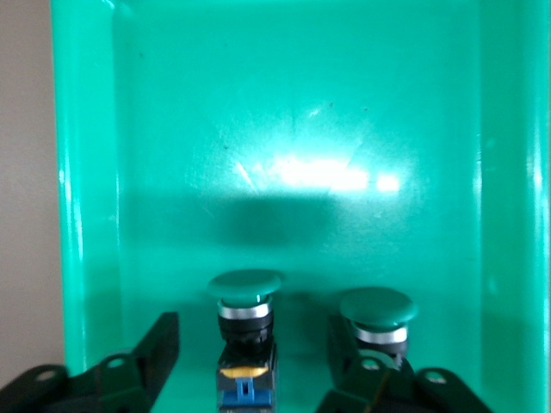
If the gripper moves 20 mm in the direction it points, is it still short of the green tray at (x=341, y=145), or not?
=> Yes.
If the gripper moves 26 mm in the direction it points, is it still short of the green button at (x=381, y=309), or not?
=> No.
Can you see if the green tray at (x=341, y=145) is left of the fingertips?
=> No.
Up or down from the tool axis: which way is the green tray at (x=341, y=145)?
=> Up.
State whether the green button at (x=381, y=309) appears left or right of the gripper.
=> Right.
